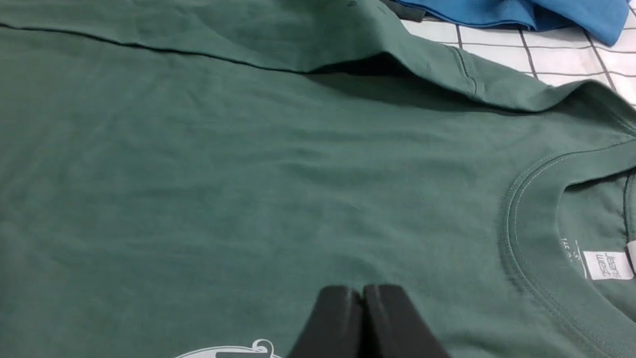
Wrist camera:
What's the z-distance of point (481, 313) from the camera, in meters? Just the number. 0.314
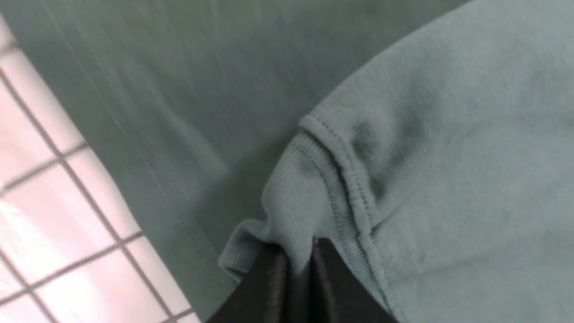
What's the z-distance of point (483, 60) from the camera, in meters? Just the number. 0.130
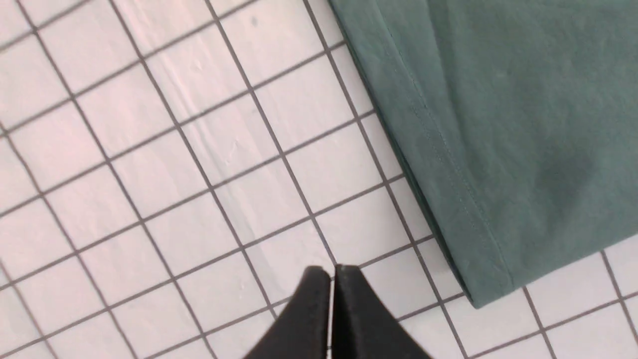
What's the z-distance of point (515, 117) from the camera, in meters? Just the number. 0.238
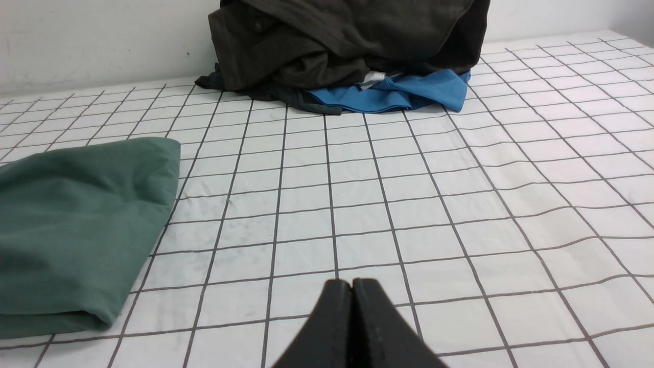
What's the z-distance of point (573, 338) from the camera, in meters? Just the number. 0.274
